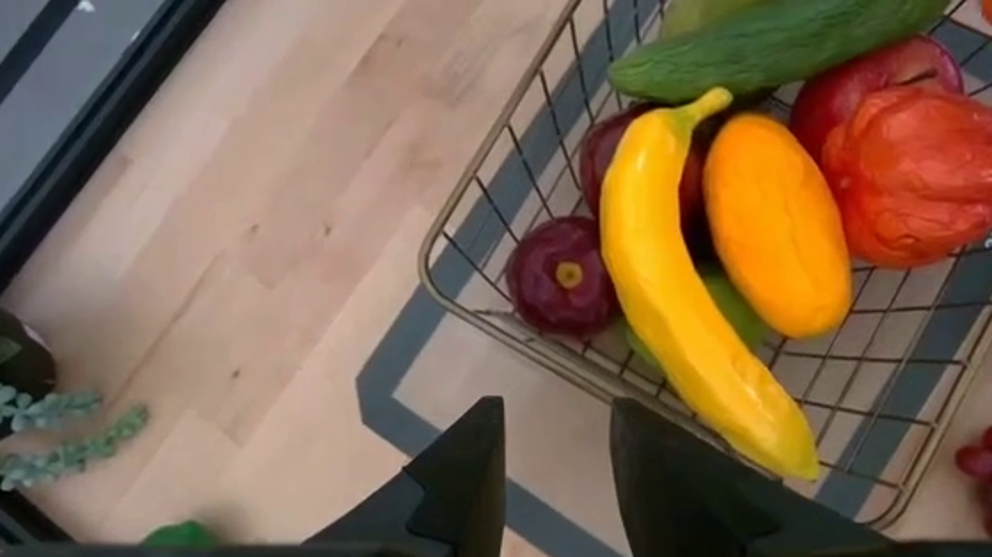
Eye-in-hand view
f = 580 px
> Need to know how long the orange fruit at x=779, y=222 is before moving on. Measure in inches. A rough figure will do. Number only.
4
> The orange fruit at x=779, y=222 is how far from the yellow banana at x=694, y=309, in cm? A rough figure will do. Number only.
5
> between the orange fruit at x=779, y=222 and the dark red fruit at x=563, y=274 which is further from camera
dark red fruit
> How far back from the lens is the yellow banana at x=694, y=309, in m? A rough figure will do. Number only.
0.25
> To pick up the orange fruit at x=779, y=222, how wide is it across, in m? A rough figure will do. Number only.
0.05
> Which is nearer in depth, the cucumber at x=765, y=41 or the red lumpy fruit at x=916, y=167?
red lumpy fruit
